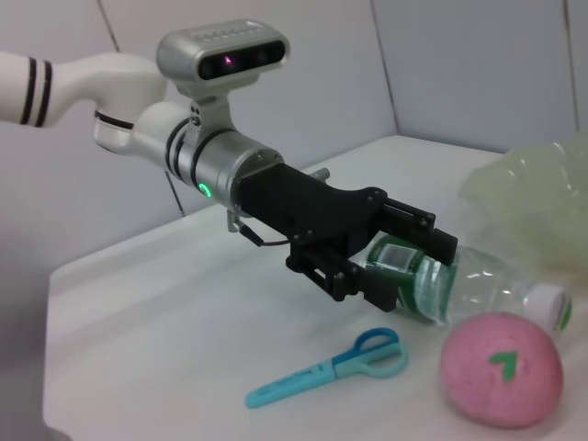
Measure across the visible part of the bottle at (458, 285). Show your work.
Real size: about 13.4 cm
Edges: (383, 274), (570, 303)
Size in the image = sqrt((570 - 383)^2 + (303 - 274)^2) = 189 px
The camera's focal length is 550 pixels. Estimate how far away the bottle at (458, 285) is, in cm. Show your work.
Distance from the camera = focal length * real size / size in the image = 550 * 13.4 / 189 = 39.0 cm
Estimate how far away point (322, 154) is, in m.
0.947
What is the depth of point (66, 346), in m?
0.584
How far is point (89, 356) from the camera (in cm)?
55.3
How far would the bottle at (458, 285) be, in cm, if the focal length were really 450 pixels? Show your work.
Distance from the camera = focal length * real size / size in the image = 450 * 13.4 / 189 = 31.9 cm
